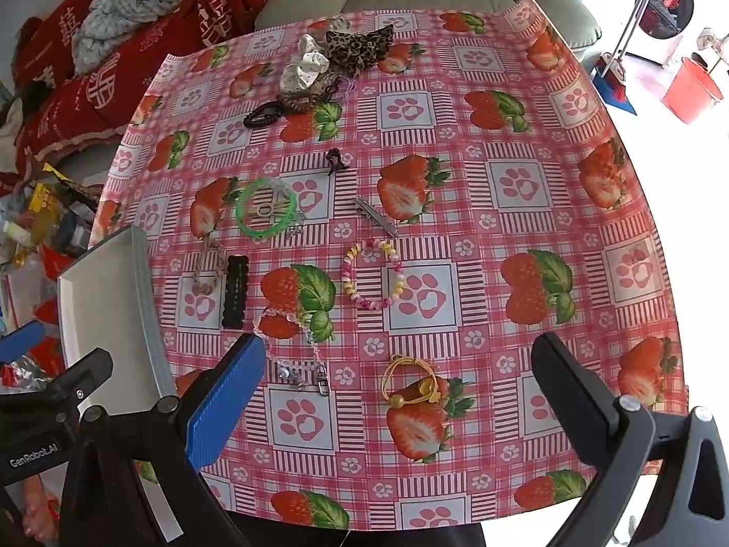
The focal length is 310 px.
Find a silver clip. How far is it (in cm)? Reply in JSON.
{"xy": [367, 209], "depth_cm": 33.4}
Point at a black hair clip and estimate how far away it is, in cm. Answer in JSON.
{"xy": [236, 264], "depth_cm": 31.9}
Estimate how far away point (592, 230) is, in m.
0.321
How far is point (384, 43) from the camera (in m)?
0.414
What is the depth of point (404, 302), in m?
0.306
